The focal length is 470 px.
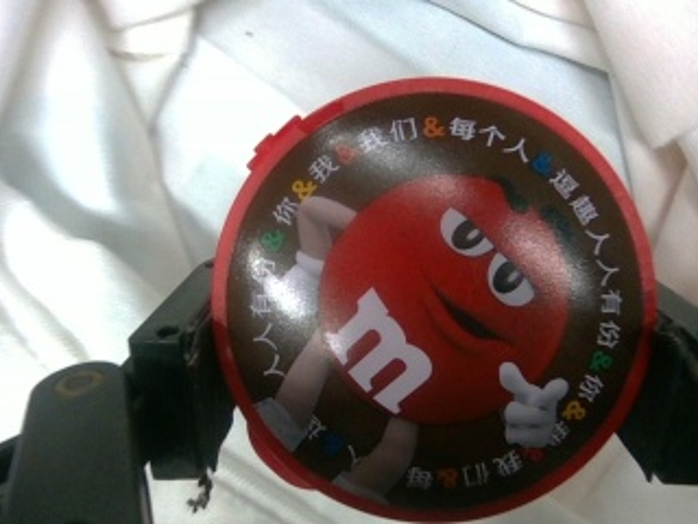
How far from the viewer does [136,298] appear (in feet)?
0.40

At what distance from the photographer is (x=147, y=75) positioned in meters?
0.16

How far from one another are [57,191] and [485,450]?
0.443ft

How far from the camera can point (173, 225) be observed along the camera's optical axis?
0.16m

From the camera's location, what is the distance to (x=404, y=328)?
7.6cm

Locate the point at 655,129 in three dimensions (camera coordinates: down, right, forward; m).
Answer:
(-0.040, 0.093, 0.139)

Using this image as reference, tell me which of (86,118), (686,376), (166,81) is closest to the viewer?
(686,376)

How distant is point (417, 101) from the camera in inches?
2.88

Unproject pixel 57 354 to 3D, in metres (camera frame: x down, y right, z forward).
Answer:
(0.022, -0.070, 0.115)

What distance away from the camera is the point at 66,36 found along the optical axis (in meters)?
0.14

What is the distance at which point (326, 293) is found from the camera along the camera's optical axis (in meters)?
0.08

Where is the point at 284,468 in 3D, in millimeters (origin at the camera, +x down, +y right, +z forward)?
(34, -10, 78)

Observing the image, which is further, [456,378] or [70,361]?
[70,361]

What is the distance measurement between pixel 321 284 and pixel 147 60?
0.13m

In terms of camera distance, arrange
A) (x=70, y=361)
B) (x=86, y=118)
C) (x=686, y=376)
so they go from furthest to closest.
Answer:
(x=86, y=118) → (x=70, y=361) → (x=686, y=376)

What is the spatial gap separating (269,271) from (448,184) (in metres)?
0.03

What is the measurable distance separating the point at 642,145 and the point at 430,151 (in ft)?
0.44

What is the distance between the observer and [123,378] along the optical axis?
0.220 feet

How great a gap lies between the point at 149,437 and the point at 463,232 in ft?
0.19

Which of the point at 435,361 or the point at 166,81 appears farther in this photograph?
the point at 166,81

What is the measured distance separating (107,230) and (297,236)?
0.295ft

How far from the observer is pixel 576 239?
0.07m

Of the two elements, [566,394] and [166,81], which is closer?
[566,394]
